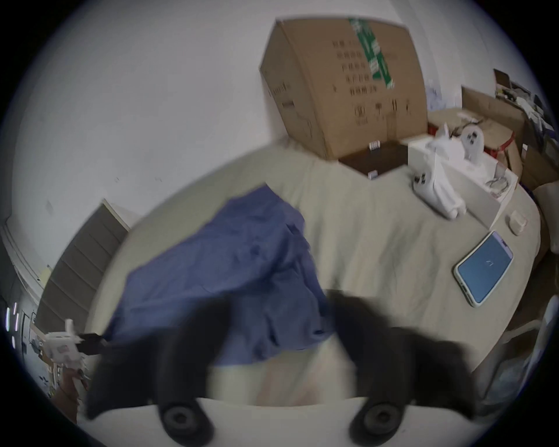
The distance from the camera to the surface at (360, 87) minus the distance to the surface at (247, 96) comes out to -431 mm.
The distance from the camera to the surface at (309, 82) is 335 mm.
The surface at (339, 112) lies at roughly 394 mm from the camera.
